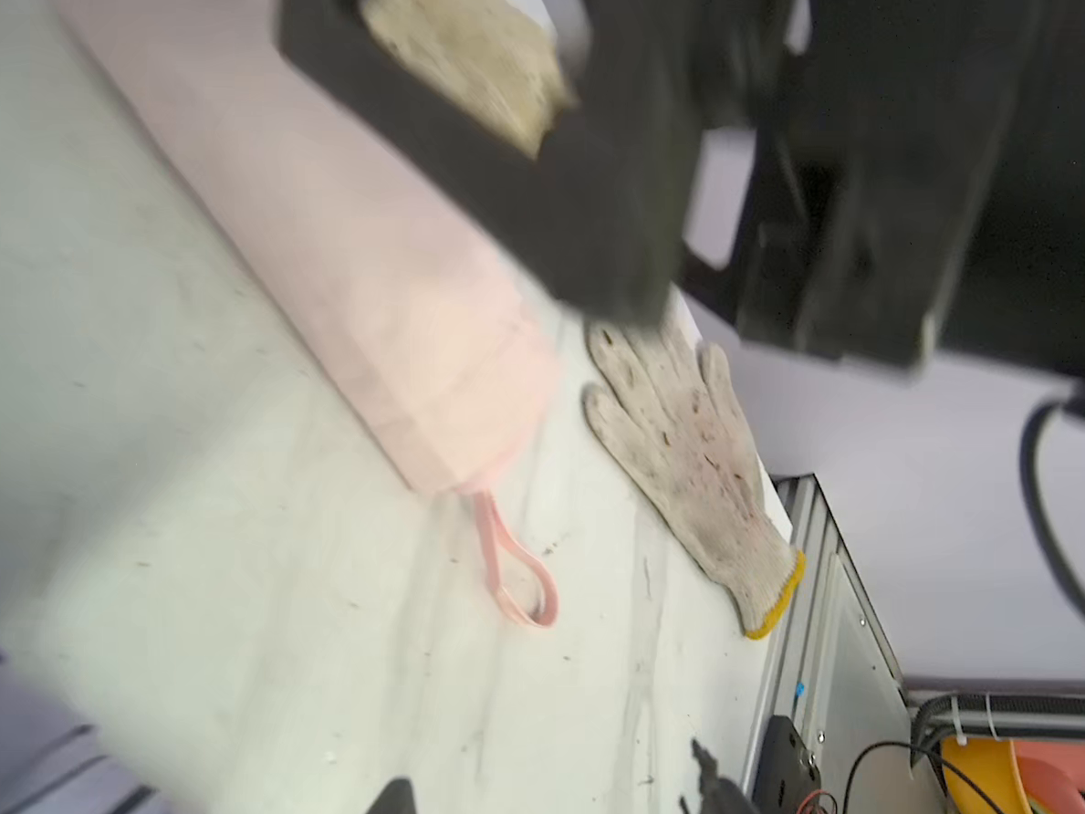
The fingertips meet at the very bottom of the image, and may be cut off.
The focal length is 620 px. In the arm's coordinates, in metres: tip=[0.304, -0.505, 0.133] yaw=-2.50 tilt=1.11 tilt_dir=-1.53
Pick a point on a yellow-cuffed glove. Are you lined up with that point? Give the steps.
Yellow-cuffed glove: at (694, 456)
Spot straight below the gripper: (259, 774)
Error right in the image ≈ 0.222 m
Error up in the image ≈ 0.148 m
Image right, in the arm's axes = (cos(yaw), sin(yaw)) = (cos(-2.50), sin(-2.50)) = (-0.801, -0.598)
Image up, in the arm's axes = (-sin(yaw), cos(yaw)) = (0.598, -0.801)
Move = error right × image right + error up × image up = 0.222 × (-0.801, -0.598) + 0.148 × (0.598, -0.801) = (-0.089, -0.251) m
Target = tip + move = (0.304, -0.505) + (-0.089, -0.251) = (0.215, -0.756) m
Distance to move = √((-0.089)² + (-0.251)²) = 0.266 m
Lined up (within 0.02 m)? 0.266 ≥ 0.02, so no
